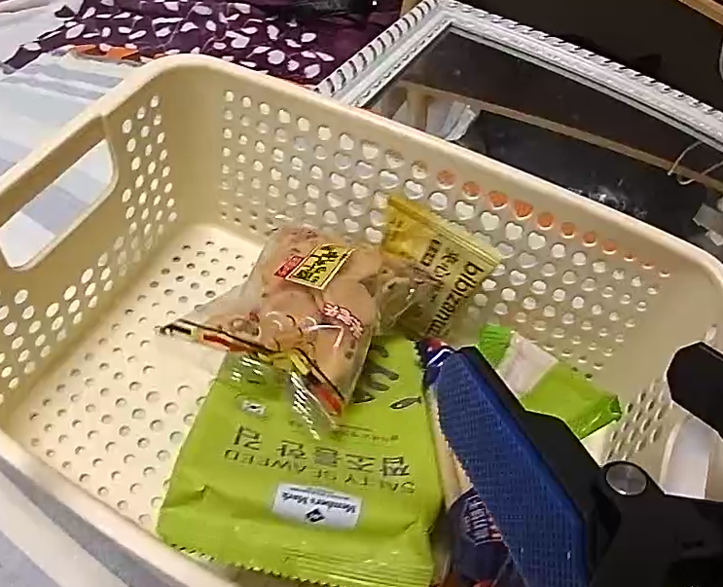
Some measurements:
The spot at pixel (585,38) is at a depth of 83.9 cm.
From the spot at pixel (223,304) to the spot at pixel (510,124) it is 34.4 cm.
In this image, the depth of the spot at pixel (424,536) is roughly 17.1 cm.
